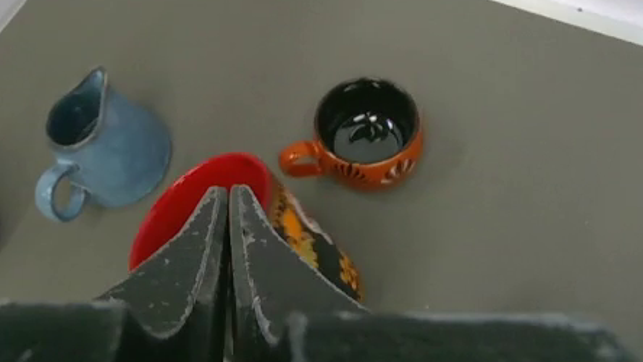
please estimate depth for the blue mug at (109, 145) 43.4 cm
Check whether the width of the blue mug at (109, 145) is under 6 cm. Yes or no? no
